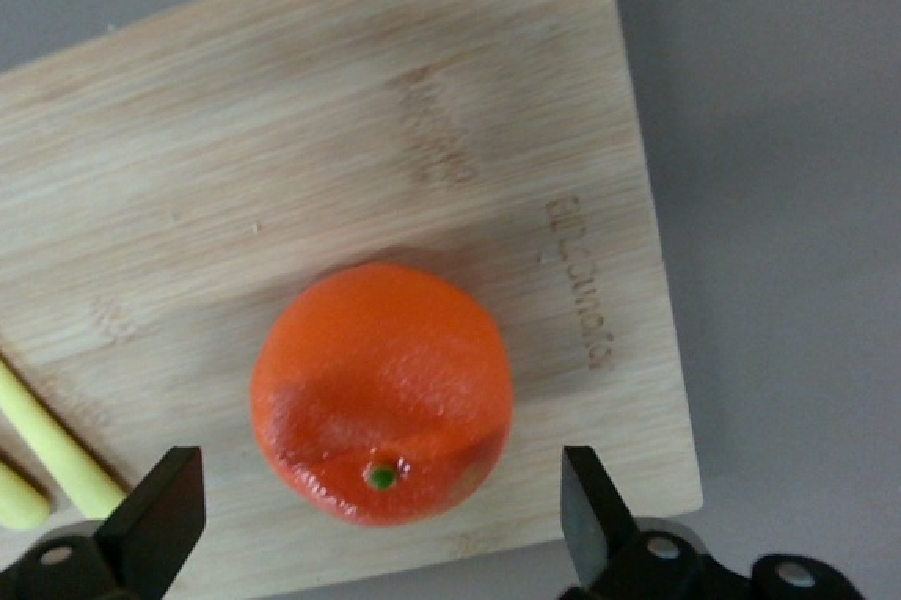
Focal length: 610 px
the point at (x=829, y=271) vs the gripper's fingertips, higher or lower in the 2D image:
higher
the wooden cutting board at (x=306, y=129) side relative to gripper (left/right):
left
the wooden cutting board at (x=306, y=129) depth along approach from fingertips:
1.7 cm
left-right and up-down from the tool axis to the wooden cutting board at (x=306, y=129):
left 2.3 cm, then up 9.0 cm
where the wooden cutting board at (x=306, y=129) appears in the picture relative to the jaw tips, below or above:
above
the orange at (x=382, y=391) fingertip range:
2.5 cm
